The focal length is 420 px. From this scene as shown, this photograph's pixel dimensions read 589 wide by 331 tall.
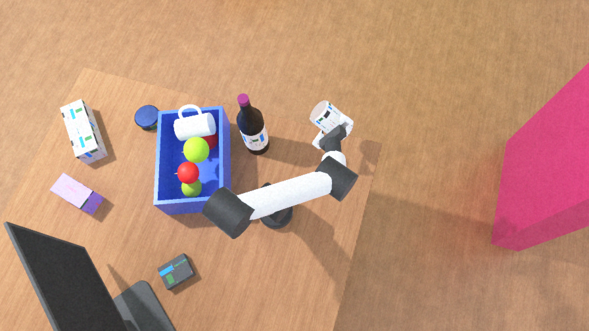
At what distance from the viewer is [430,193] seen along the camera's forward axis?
202.4 cm

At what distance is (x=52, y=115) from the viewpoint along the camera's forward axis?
7.498 ft

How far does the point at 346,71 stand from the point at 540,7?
3.816 feet

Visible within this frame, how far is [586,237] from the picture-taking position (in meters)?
1.914

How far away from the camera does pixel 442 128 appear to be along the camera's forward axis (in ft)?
7.021

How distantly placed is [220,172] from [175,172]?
0.702ft

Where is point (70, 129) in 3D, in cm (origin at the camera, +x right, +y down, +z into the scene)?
(-71.8, -11.7, 135.3)

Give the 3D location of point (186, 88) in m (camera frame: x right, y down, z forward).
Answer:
(-0.590, -0.422, 2.302)

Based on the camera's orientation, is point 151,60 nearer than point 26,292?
No

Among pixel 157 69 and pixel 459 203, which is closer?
pixel 459 203

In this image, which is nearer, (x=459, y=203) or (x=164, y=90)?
(x=164, y=90)

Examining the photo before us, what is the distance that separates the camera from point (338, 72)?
2.287 m

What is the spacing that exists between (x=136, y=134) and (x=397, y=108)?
133.3cm

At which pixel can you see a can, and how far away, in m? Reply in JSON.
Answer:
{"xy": [327, 117], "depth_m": 1.170}

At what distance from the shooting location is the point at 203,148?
122.6 centimetres

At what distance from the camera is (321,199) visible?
1.302m

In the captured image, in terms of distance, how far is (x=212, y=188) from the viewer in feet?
4.360

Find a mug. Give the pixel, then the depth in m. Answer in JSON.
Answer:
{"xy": [194, 125], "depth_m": 1.251}

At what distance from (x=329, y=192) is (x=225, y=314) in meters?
0.489

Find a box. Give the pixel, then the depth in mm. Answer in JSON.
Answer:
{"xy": [77, 194], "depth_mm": 1267}
